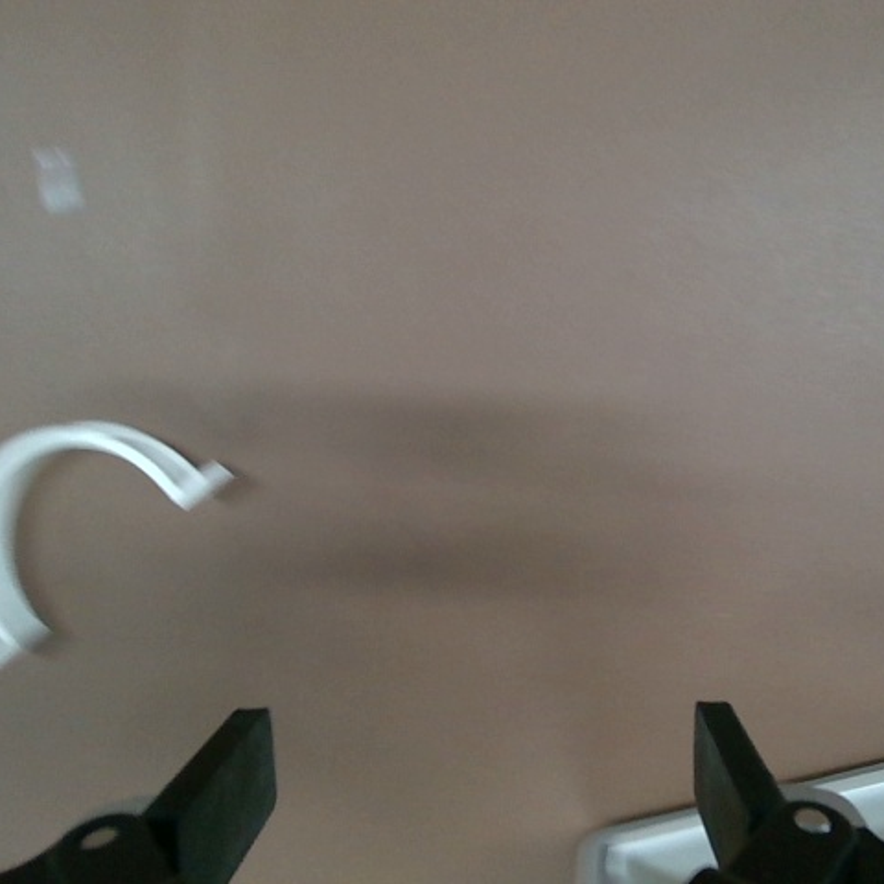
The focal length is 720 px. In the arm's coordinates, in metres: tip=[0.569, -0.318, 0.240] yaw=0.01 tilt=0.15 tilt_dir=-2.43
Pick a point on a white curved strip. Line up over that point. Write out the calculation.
White curved strip: at (0, 483)
Going straight down, the gripper lands at: (564, 479)
Error right in the image ≈ -0.342 m
Error up in the image ≈ -0.003 m
Image right, in the arm's axes = (cos(yaw), sin(yaw)) = (cos(0.01), sin(0.01)) = (1.000, 0.010)
Image up, in the arm's axes = (-sin(yaw), cos(yaw)) = (-0.010, 1.000)
Move = error right * image right + error up * image up = -0.342 * (1.000, 0.010) + (-0.003) * (-0.010, 1.000) = (-0.342, -0.006) m
New position = tip + move = (0.569, -0.318) + (-0.342, -0.006) = (0.227, -0.324) m
Distance to move = sqrt((-0.342)^2 + (-0.006)^2) = 0.342 m
Lined up to begin with (within 0.02 m)? 0.342 >= 0.02, so no
